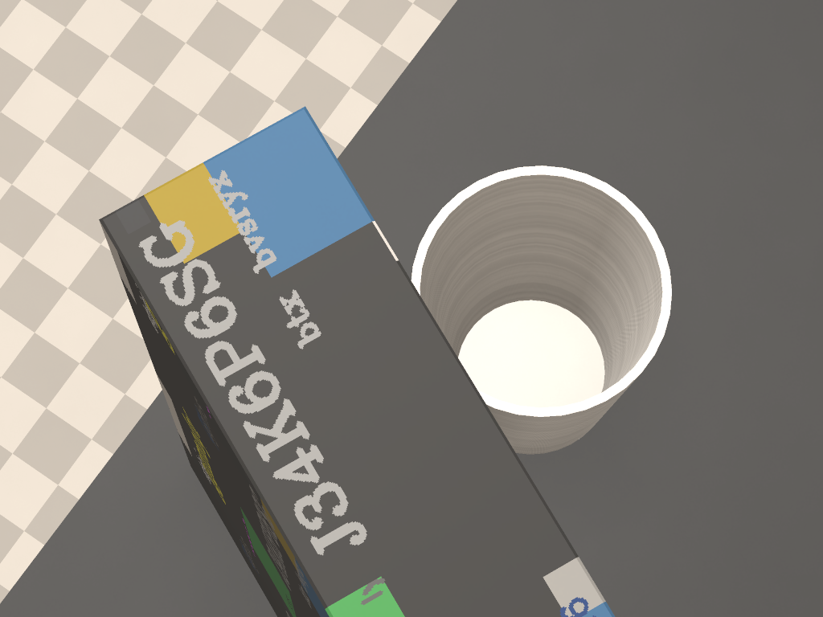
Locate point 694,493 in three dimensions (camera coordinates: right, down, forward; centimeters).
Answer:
(9.9, 6.4, 101.6)

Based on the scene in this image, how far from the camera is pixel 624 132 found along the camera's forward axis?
1051mm

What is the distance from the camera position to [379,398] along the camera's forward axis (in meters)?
0.726

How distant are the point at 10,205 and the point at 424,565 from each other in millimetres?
981

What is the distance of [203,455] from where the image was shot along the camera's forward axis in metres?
0.886

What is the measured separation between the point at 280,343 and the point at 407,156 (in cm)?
32.7

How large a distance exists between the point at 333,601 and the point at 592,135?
0.374 metres

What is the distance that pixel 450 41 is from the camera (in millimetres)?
1061

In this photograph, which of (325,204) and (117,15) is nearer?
(325,204)

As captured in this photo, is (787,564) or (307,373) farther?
(787,564)

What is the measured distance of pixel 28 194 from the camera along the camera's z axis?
166.2cm

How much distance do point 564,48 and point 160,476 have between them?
214 millimetres

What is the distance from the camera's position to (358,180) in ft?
3.436

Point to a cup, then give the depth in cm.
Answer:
[546,297], 102.7 cm

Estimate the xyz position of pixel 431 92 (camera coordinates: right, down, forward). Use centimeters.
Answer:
(0.7, -7.8, 105.6)

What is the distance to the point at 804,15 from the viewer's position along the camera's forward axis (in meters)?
1.063

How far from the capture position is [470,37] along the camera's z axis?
1062mm

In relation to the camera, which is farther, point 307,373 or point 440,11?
point 440,11
